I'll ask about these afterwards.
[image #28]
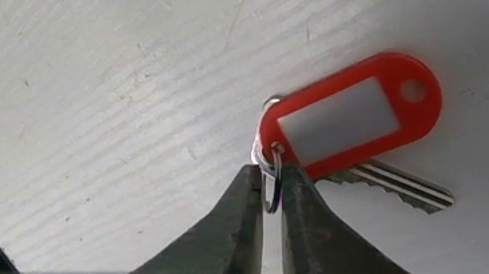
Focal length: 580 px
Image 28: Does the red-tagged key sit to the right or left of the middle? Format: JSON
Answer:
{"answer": "right"}
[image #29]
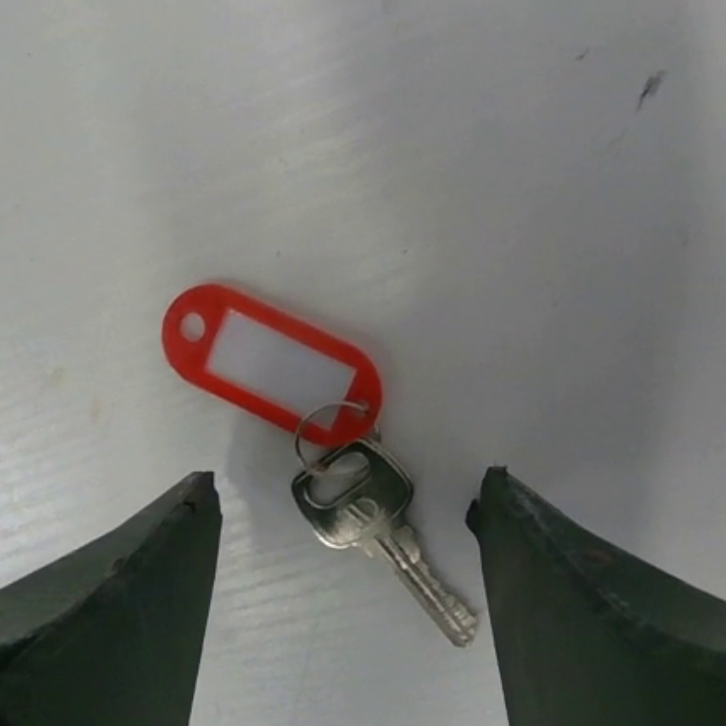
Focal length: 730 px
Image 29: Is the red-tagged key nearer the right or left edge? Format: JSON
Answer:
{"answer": "left"}
